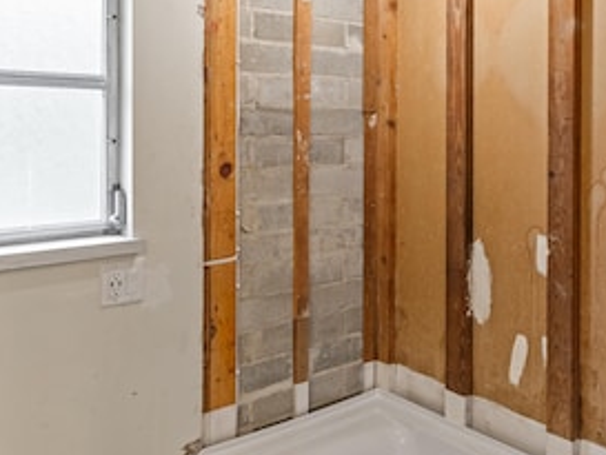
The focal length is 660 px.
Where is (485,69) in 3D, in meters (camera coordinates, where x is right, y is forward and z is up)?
(0.62, 2.15, 0.54)

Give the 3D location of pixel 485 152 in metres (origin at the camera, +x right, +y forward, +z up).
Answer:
(0.63, 2.19, 0.26)

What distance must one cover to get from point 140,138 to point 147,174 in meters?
0.11

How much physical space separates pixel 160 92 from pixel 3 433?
39.9 inches

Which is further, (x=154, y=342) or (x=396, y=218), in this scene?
(x=396, y=218)

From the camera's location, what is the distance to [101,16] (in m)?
2.02

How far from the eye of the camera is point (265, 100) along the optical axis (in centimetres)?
224

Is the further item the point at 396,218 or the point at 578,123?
the point at 396,218

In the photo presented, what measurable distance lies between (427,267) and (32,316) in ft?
4.30

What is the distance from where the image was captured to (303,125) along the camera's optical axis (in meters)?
2.33

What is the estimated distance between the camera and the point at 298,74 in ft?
7.52

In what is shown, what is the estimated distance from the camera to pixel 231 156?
2.17m

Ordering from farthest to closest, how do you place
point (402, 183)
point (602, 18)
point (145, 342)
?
point (402, 183) → point (145, 342) → point (602, 18)

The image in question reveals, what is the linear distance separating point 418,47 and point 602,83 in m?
0.77

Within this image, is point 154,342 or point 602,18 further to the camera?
point 154,342

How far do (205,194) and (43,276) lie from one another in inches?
20.3

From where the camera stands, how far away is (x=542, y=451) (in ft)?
6.94

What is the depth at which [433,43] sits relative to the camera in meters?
2.31

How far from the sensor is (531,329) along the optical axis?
2.10 metres

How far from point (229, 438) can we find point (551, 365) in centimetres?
106

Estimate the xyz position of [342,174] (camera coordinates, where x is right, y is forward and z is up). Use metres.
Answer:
(0.16, 2.47, 0.21)

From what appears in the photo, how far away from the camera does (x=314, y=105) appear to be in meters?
2.36

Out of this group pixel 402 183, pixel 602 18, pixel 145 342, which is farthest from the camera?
pixel 402 183
